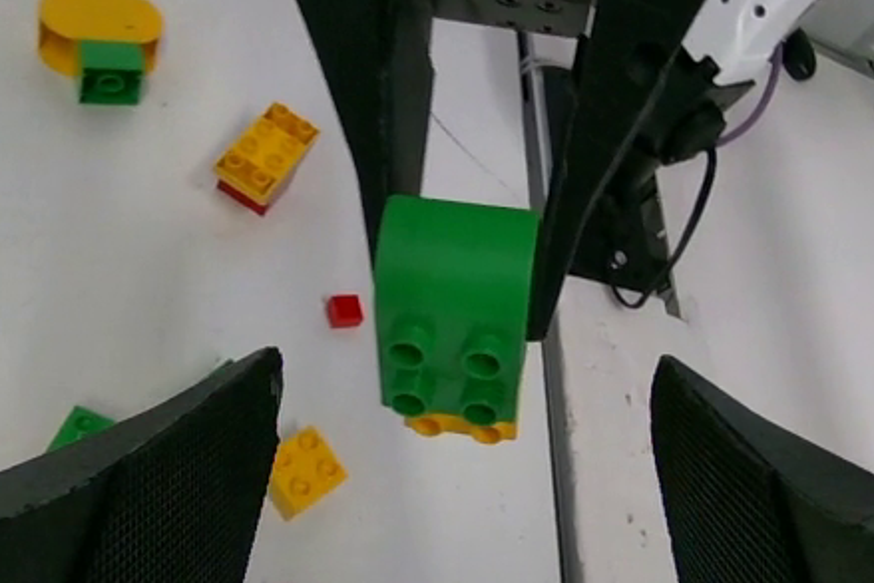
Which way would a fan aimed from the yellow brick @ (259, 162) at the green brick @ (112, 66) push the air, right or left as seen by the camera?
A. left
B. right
A
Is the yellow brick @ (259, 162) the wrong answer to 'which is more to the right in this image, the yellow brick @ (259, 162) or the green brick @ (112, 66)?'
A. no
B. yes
A
